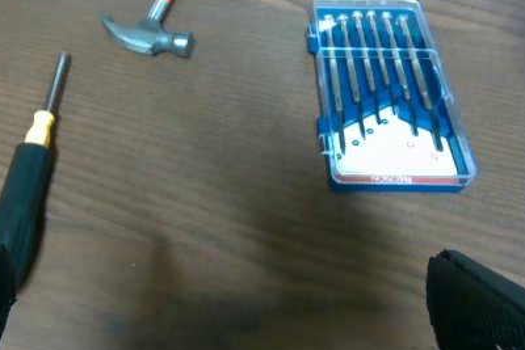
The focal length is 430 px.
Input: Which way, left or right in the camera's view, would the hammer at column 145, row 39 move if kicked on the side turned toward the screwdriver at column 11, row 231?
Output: right
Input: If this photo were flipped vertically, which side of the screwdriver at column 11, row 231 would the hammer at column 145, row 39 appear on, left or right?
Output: right
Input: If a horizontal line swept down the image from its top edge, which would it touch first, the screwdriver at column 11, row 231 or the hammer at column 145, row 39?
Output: the hammer
